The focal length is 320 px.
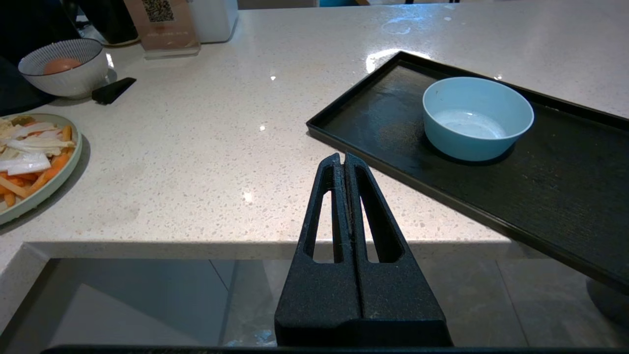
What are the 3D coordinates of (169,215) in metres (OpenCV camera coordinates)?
(-0.156, 0.035, 0.353)

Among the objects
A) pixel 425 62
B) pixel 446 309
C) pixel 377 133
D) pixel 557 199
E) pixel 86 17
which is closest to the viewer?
pixel 557 199

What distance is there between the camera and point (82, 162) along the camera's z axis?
1.350 ft

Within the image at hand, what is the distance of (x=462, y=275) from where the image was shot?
1.157 m

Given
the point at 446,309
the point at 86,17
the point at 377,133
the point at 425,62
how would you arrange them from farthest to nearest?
1. the point at 446,309
2. the point at 86,17
3. the point at 425,62
4. the point at 377,133

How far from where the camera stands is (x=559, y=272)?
1.149 meters

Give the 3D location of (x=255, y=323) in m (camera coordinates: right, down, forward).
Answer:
(-0.188, 0.465, 1.073)

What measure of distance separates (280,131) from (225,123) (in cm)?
8.2

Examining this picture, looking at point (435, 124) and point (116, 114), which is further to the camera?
point (116, 114)

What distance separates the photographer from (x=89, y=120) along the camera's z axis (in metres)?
0.471

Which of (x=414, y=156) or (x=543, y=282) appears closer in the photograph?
(x=414, y=156)

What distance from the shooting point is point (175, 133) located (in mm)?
443

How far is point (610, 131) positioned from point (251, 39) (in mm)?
583

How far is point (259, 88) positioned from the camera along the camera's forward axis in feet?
1.672

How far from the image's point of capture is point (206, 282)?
2.848 feet

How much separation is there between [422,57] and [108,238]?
1.662ft

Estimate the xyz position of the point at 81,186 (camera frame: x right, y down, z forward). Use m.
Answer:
(-0.277, 0.003, 0.385)

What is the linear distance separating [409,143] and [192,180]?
0.885 ft

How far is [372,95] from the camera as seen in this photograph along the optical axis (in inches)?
18.77

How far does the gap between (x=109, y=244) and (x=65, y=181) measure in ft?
0.402

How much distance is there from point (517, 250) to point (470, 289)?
92.1 cm

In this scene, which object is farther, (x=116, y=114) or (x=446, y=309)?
(x=446, y=309)

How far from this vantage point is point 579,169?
36.6cm
